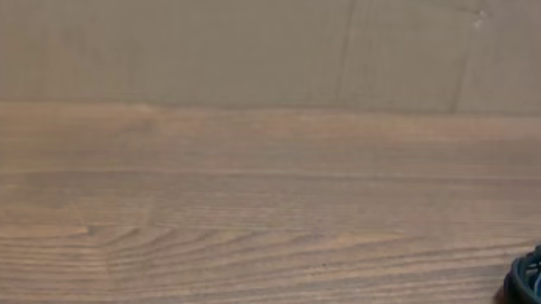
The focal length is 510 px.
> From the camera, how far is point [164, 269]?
The depth is 0.354 m.
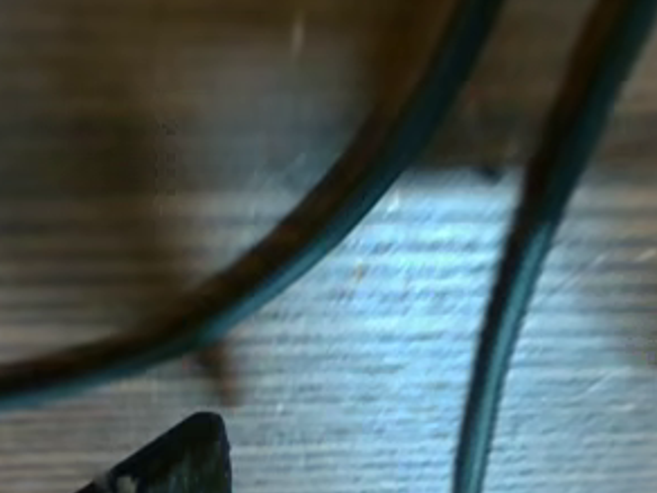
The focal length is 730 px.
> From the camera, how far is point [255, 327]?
The depth is 0.100 m.
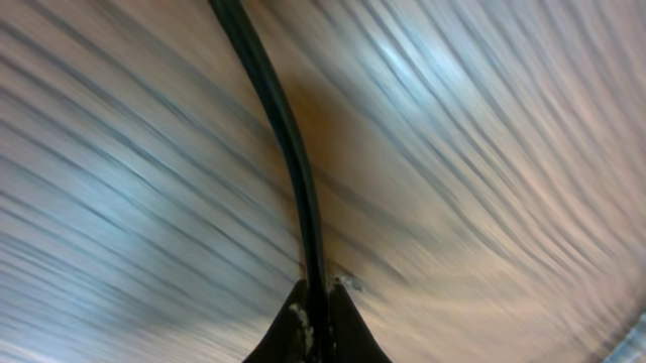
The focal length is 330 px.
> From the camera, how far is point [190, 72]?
The depth is 0.068 m.
